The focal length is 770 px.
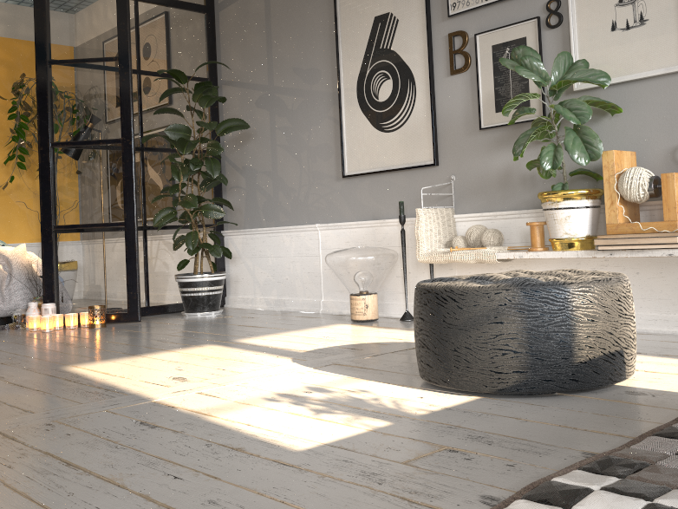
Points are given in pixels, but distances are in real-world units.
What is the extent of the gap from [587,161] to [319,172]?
2.25 meters

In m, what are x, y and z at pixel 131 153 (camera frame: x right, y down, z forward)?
(-1.38, -0.68, 5.13)

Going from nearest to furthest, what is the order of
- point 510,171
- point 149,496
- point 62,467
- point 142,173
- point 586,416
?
1. point 149,496
2. point 62,467
3. point 586,416
4. point 510,171
5. point 142,173

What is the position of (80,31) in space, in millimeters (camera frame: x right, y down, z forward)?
(-1736, -1497, 5150)

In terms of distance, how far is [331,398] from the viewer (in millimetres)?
2447

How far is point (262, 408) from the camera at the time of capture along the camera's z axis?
237 cm

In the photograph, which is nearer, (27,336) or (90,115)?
(27,336)

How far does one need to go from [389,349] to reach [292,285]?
2170 mm

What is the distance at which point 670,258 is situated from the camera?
339cm

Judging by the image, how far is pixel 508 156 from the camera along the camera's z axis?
13.2 feet

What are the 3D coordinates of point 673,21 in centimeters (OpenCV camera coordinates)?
(148, -103, 328)

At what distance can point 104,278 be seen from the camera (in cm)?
518

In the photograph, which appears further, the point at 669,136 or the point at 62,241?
the point at 62,241

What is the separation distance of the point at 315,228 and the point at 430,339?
2.85m

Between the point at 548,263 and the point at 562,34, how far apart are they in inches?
45.4

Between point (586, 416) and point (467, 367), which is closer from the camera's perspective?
point (586, 416)

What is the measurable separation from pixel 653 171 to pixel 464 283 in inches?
60.3

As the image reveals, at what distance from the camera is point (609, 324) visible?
2.29 metres

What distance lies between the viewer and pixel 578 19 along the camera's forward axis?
143 inches

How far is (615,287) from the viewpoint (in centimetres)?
233

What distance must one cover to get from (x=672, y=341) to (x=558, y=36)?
5.21 feet

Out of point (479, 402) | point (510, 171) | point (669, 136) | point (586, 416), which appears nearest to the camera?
point (586, 416)

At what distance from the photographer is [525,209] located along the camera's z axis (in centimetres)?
396
